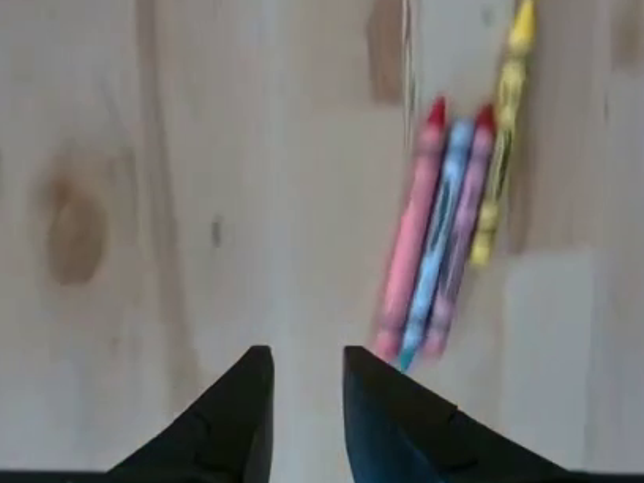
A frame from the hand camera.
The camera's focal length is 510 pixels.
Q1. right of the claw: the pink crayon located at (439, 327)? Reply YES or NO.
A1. YES

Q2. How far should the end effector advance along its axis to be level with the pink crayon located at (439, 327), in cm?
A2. 7.6 cm

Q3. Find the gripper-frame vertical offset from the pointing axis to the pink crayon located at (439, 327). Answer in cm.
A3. down by 2.5 cm

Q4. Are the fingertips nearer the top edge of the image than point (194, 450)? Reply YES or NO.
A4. YES

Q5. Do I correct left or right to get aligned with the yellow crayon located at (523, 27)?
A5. right

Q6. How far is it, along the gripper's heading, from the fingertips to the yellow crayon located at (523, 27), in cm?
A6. 10.1 cm

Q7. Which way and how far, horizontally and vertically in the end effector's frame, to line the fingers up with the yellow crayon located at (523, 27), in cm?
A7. right by 8.0 cm; up by 7.9 cm

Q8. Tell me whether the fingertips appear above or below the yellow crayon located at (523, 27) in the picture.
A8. below

